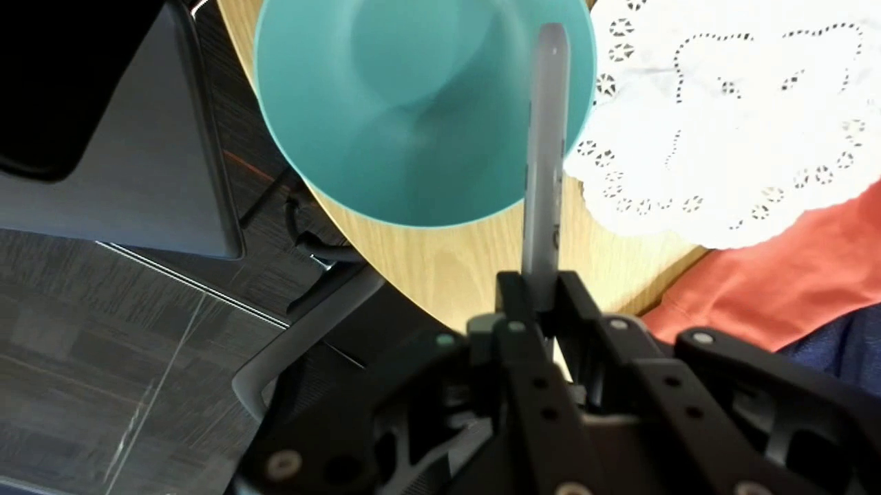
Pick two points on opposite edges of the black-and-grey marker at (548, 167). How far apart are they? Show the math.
Real span ≈ 1.0 cm
Endpoints: (527, 166), (562, 168)
Apparent span = √((562 - 527)² + (168 - 166)²) = 35 px
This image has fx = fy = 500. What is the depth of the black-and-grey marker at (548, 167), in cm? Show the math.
Distance from the camera = focal length × real span / apparent span = 500 × 1.0 / 35 = 14.3 cm
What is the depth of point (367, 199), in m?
0.299
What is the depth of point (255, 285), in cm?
136.0
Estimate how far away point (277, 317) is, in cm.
144.2
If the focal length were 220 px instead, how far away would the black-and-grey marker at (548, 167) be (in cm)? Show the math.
Distance from the camera = focal length × real span / apparent span = 220 × 1.0 / 35 = 6.3 cm
